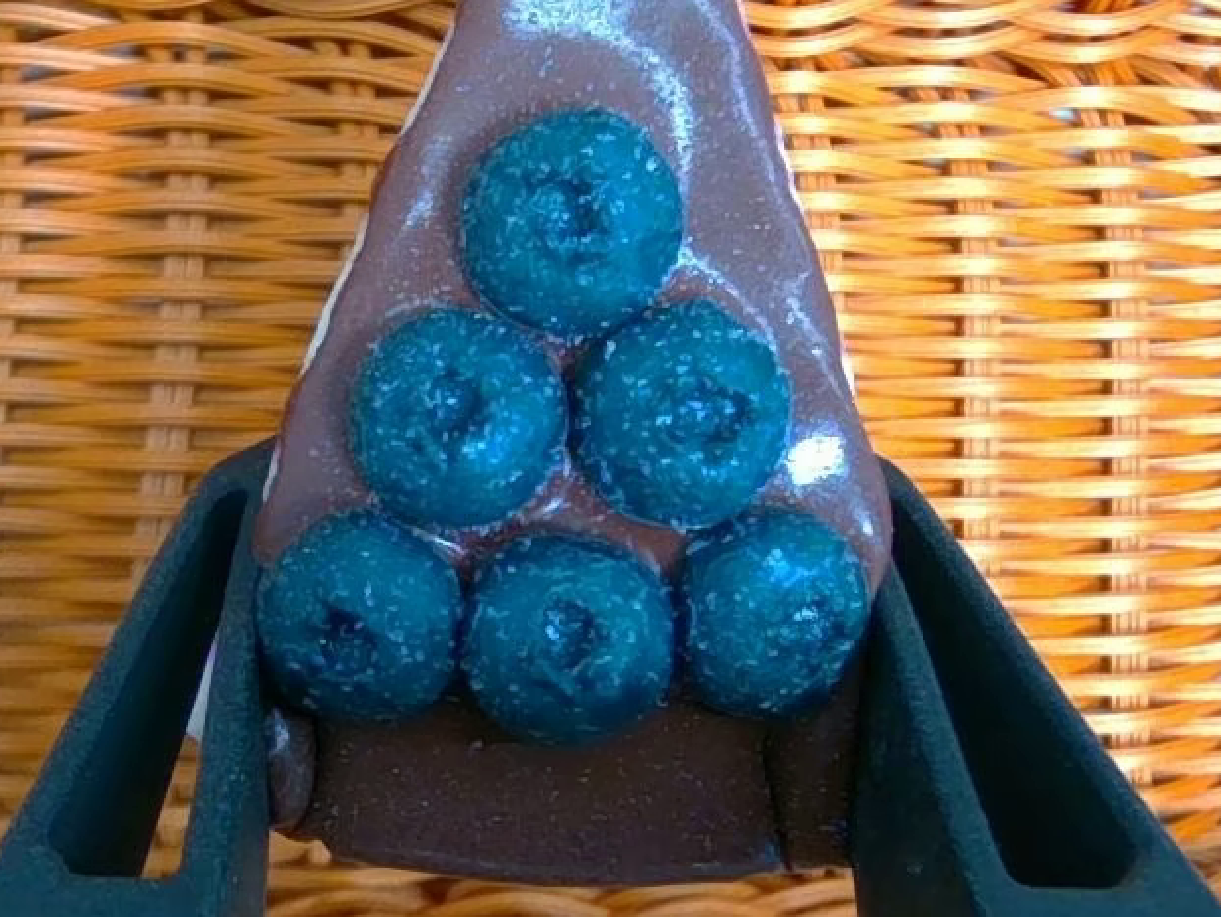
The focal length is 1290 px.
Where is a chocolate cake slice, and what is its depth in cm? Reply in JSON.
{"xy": [569, 546], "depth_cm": 8.7}
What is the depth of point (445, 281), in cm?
8.8
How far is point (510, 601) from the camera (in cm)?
8.6
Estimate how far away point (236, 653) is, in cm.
9.1
